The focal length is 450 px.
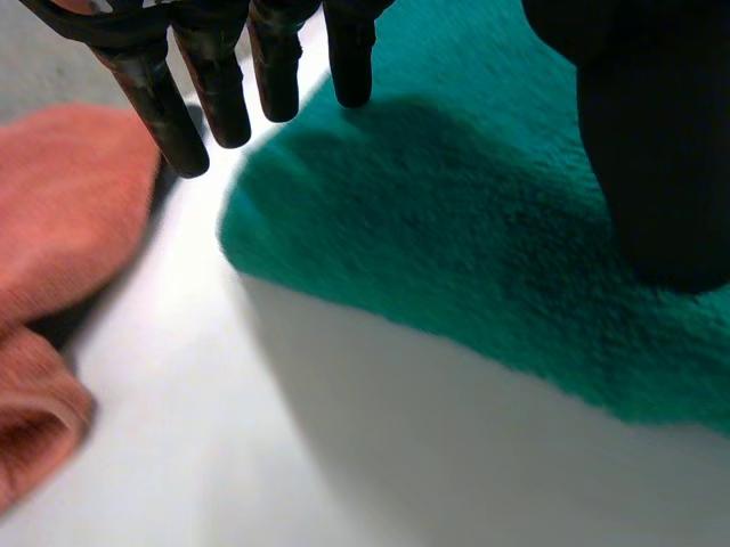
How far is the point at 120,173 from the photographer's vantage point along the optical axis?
294 mm

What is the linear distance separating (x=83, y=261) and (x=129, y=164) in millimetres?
97

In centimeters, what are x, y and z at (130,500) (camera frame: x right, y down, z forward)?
(-7.8, 7.4, 14.7)

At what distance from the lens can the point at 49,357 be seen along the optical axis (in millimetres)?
189

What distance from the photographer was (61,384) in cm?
17.7

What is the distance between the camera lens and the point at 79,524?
14.7cm

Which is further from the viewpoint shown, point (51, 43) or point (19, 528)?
point (51, 43)

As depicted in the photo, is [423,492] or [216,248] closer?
[423,492]

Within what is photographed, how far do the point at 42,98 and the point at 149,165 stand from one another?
1.258 feet

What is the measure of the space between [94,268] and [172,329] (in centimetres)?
7.6

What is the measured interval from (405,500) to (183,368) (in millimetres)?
105

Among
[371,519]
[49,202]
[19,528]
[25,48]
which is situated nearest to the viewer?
[371,519]

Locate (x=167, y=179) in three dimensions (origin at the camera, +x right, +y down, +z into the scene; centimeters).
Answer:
(-14.4, -7.1, 32.3)

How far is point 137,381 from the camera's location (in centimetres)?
18.3

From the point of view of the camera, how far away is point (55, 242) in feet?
0.797

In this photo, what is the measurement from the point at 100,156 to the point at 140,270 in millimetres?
122

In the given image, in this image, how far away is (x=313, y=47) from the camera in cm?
47.3

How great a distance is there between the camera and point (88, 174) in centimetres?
29.6

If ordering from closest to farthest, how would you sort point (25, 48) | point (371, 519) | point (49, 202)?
point (371, 519) → point (49, 202) → point (25, 48)

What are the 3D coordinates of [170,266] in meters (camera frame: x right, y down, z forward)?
(-0.104, -0.006, 0.237)

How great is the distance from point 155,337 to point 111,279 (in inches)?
2.90

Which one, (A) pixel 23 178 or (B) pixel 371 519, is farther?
(A) pixel 23 178

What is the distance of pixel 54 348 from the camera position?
0.216 meters
